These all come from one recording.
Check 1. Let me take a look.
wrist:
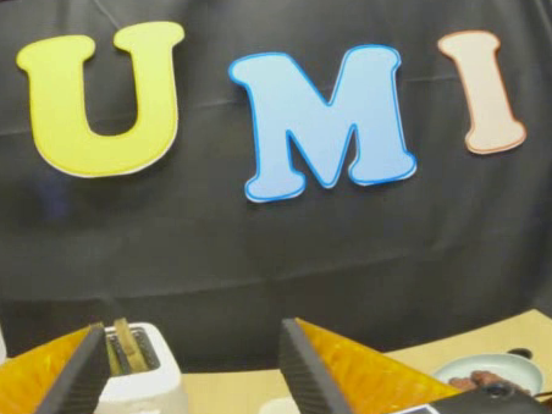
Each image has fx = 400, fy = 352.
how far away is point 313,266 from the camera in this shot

roughly 83.8 centimeters

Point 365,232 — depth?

roughly 84.1 centimeters

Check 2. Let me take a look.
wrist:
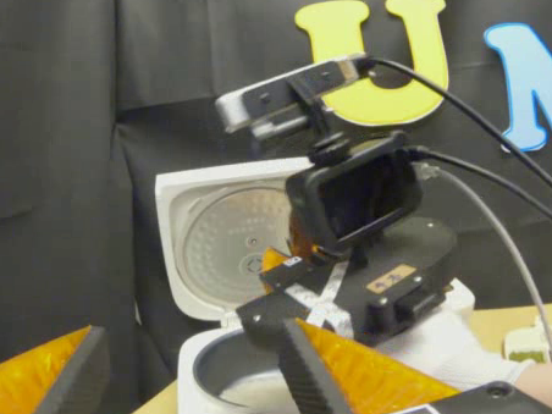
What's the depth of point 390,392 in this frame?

roughly 10.3 centimeters

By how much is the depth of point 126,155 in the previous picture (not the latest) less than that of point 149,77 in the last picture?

24.1 centimeters

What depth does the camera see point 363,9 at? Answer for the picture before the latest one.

roughly 78.8 centimeters

